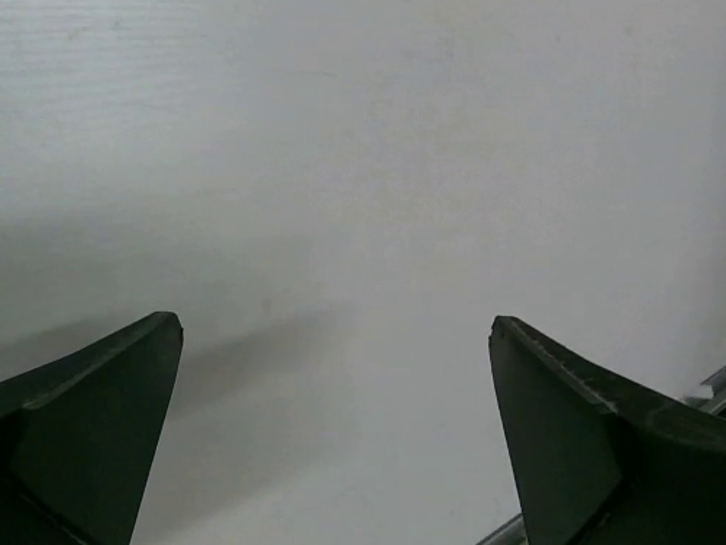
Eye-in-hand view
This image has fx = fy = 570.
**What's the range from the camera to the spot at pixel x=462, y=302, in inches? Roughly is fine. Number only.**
12

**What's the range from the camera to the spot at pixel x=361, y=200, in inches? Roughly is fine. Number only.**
10

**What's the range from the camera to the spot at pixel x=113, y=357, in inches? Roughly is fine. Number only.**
4

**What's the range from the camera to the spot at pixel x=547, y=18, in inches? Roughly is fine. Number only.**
11

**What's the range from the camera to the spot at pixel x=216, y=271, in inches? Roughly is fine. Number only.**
8

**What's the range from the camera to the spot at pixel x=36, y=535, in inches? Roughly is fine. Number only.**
3

